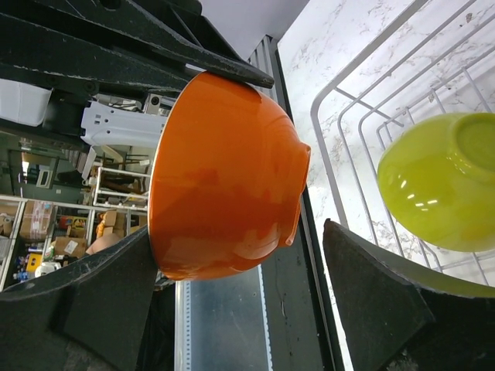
Q: Between the yellow-green bowl at <437, 171> and the orange bowl at <230, 165>, which is nearer the lens? Return JSON.
A: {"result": "orange bowl"}
Q: Along whichever side is longest, how long is the orange bowl at <230, 165>? Measure in meters. Return JSON.
A: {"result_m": 0.093}
Q: Check whether the orange bowl at <230, 165> measures more than 0.03 metres from side to side. Return JSON.
A: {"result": true}
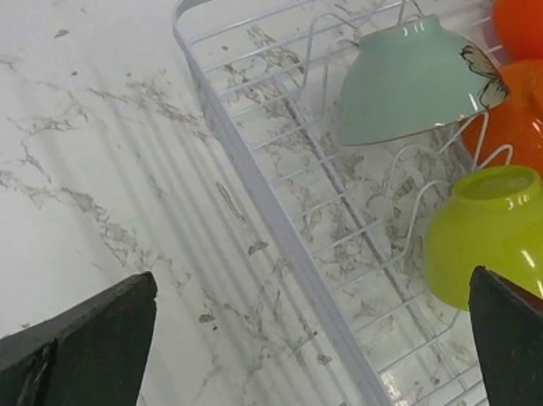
Q: Check whether the pale green bowl at <418, 78> measures more than 0.2 metres from side to side. Return JSON.
A: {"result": false}
